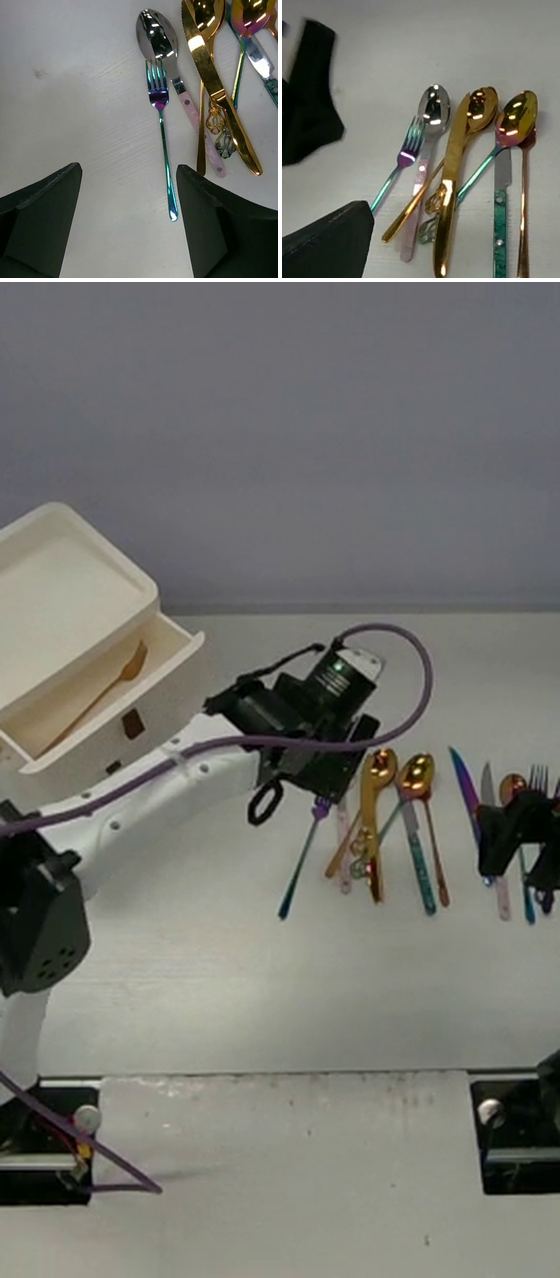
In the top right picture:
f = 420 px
- Going by depth from the camera, is the point at 334,262 the nearer one relative to the point at 552,203?
1. No 2. Yes
- 2. Yes
- Estimate the real-world distance between the point at 439,43 and the point at 471,266.
1. 445 millimeters 2. 918 millimeters 3. 639 millimeters 4. 310 millimeters
- 4. 310 millimeters
- Figure out the depth difference between the point at 439,43 and the closer point at 471,266
1. 354 millimeters 2. 171 millimeters
- 2. 171 millimeters
- How far from the point at 410,257 is the point at 334,262?
1. 324 millimeters 2. 697 millimeters
- 1. 324 millimeters
- In terms of depth, which comes first from the camera: the point at 317,84 or the point at 417,260?
1. the point at 317,84 2. the point at 417,260
- 1. the point at 317,84
- what is distance of the point at 410,257 to the camera
1. 432 millimeters 2. 152 millimeters 3. 256 millimeters 4. 729 millimeters
- 1. 432 millimeters
- distance from the point at 317,84 to the point at 552,203?
1. 257 millimeters 2. 137 millimeters
- 1. 257 millimeters
